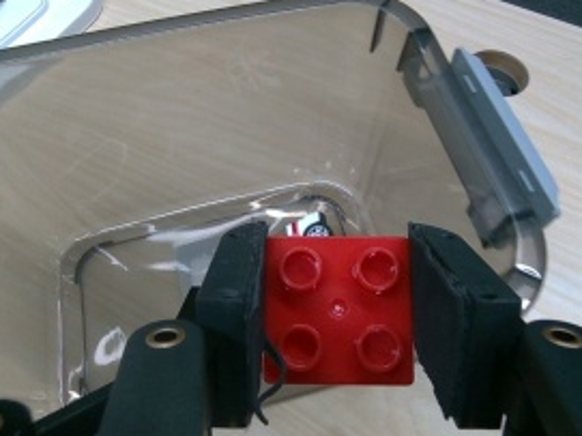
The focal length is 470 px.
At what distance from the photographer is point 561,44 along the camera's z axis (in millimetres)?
379

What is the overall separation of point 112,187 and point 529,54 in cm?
33.2

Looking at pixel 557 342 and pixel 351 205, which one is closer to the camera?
pixel 557 342

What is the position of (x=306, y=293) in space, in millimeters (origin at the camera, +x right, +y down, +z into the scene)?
(3, 16, 100)

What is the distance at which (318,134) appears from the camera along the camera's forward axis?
0.945ft

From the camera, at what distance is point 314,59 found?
0.775 ft

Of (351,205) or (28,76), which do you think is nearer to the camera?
(28,76)

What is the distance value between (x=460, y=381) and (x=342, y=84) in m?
0.200

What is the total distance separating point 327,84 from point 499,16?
23.5 cm

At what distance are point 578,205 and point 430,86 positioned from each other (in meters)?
0.176

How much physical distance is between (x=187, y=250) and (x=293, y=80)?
123 mm

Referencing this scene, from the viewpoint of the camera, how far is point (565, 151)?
0.328m

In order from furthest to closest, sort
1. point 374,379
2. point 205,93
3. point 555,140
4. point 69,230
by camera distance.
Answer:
1. point 555,140
2. point 69,230
3. point 205,93
4. point 374,379

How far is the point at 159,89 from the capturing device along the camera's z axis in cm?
23.6

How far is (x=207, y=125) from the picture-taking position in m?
0.265

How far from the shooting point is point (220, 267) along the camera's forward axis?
85 millimetres

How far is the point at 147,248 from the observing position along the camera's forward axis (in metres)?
0.296

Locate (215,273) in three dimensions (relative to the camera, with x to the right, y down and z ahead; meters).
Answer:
(-0.013, 0.010, 0.083)

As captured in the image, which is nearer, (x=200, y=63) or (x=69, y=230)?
(x=200, y=63)

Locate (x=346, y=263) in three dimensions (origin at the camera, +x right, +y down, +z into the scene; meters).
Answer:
(0.012, 0.010, 0.102)

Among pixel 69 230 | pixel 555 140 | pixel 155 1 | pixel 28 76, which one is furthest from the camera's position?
pixel 155 1

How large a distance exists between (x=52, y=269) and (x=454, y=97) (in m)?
0.251

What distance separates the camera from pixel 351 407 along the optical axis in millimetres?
250
